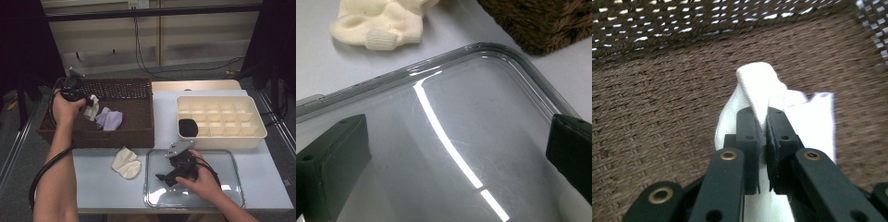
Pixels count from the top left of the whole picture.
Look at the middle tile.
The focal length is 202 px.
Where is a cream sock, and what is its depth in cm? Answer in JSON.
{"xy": [377, 23], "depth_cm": 14.1}
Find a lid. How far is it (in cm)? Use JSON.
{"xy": [465, 106], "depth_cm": 11.9}
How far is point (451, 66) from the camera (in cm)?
13.3
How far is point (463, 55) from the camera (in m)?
0.137
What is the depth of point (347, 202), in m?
0.095
